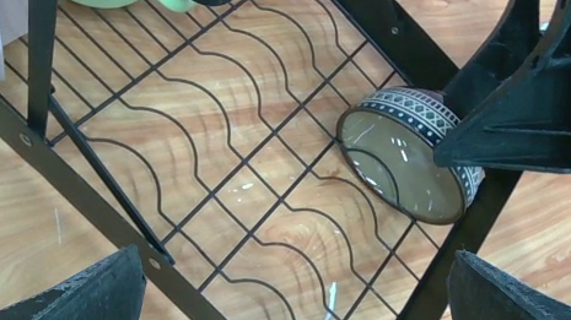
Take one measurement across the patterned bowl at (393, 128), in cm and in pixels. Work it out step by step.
True size ≈ 10.8 cm
Edge pixels: (368, 96), (461, 214)
Size in the image = √((461 − 368)² + (214 − 96)²) = 150 px
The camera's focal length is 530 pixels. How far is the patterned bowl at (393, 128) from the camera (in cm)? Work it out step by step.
Distance = focal length × true size ÷ size in the image = 530 × 10.8 ÷ 150 = 38.2 cm
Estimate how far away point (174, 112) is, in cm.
38.5
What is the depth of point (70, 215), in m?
0.334
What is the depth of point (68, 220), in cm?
33.2
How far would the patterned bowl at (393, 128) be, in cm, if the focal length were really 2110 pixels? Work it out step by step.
Distance = focal length × true size ÷ size in the image = 2110 × 10.8 ÷ 150 = 151.9 cm
